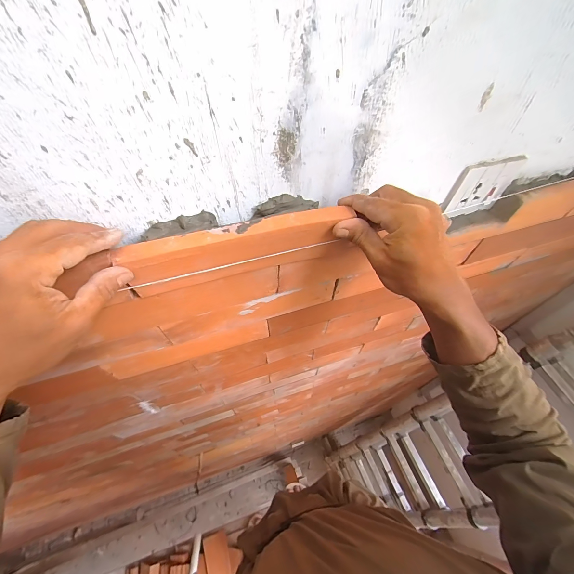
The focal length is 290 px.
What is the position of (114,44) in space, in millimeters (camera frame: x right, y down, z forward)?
(-101, -142, 170)

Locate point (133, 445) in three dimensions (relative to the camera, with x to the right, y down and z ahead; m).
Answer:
(-0.391, 0.405, 0.741)

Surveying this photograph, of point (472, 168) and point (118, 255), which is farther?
point (472, 168)

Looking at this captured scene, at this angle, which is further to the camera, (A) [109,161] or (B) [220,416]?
(B) [220,416]

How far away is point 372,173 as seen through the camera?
307 mm

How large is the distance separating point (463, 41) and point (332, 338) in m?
0.469

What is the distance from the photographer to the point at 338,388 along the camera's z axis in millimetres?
1014

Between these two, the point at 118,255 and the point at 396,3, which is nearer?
the point at 396,3

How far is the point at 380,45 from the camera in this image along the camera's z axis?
0.696 feet

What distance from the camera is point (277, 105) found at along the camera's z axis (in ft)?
0.739

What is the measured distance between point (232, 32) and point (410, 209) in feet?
0.578

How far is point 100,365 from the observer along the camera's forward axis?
0.380 meters

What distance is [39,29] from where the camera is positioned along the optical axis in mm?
156

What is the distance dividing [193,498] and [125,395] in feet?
6.686

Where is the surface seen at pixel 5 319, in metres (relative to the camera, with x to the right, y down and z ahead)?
(-0.172, 0.020, 0.178)

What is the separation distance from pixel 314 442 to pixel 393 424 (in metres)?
0.870

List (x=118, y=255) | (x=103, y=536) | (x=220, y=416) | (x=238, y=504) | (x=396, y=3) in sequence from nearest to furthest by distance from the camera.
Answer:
(x=396, y=3), (x=118, y=255), (x=220, y=416), (x=103, y=536), (x=238, y=504)

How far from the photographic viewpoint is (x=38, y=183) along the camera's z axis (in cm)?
21.8

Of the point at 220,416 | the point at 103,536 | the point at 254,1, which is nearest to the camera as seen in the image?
the point at 254,1

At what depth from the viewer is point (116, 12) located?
0.160 m

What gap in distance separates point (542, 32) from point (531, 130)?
0.105 m

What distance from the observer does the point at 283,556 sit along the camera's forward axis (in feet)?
0.992

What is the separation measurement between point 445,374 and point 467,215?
0.767 feet
